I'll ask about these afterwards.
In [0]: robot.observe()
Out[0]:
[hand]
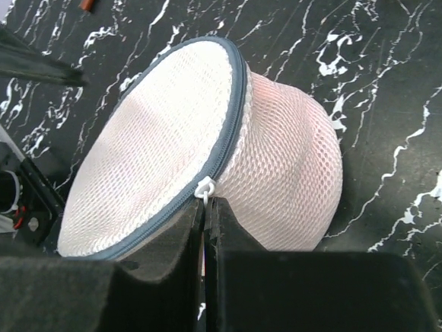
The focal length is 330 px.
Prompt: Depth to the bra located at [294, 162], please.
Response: 17.6 cm.

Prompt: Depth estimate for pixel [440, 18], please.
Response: 25.8 cm.

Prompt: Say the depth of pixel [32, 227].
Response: 47.8 cm.

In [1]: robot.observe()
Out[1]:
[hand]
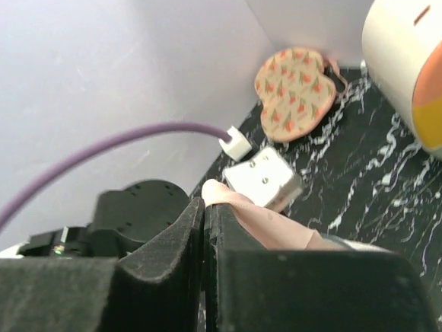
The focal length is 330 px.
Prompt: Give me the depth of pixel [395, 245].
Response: 47.7 cm.

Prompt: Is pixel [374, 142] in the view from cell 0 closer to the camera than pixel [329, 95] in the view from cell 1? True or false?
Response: True.

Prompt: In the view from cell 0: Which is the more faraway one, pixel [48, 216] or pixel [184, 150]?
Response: Pixel [48, 216].

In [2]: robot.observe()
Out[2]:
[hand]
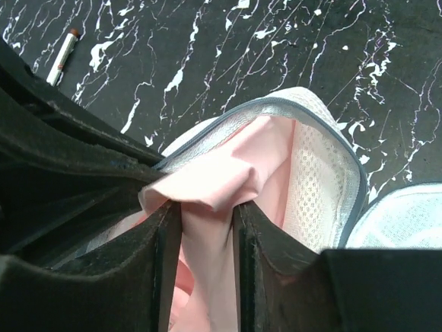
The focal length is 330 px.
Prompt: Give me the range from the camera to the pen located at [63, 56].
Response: 41.4 cm.

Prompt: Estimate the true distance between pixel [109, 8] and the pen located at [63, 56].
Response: 8.4 cm.

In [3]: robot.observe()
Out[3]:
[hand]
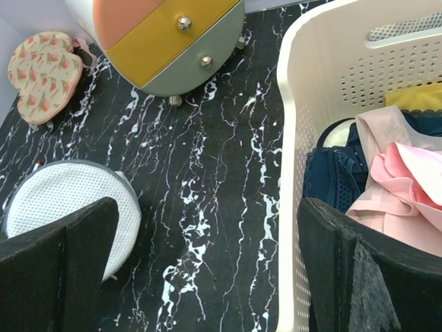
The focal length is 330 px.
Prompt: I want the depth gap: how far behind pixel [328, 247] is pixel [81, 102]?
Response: 61.0 cm.

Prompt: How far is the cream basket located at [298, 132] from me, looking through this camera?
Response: 31.2 cm.

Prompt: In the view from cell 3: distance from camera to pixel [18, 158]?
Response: 71.8 cm.

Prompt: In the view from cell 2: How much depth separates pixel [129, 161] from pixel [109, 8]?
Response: 28.4 cm.

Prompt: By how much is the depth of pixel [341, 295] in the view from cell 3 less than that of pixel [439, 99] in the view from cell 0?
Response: 15.6 cm.

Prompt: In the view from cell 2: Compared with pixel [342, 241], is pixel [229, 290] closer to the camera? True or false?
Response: True.

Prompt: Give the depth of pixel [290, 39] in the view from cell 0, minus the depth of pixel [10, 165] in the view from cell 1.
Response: -30.7 cm.

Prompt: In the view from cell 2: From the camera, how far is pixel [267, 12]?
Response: 32.8 cm.

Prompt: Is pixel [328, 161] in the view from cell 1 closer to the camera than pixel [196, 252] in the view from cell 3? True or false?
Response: False.

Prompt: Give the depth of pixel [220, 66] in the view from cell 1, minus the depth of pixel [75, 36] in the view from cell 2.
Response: 42.0 cm.

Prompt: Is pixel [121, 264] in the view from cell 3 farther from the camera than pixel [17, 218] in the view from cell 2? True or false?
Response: True.

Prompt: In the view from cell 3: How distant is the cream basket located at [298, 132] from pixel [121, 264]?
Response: 28.2 cm.

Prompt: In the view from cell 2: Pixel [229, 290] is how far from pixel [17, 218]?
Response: 9.4 cm.

